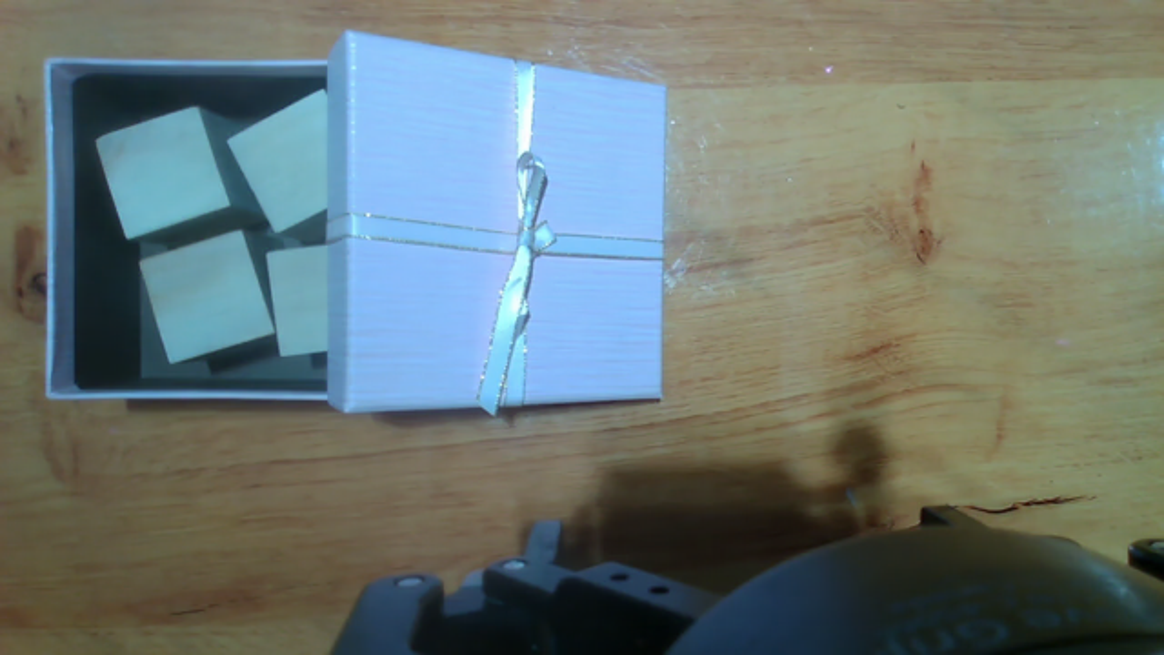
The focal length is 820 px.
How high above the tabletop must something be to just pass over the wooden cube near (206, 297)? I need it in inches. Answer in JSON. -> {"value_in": 1.9}
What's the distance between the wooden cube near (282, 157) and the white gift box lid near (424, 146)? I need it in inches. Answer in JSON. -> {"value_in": 3.2}
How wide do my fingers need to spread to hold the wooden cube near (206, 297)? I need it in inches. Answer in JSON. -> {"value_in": 2.0}
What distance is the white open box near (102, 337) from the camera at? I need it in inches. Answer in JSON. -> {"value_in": 15.4}
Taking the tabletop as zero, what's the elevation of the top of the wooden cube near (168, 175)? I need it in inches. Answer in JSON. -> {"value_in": 2.3}
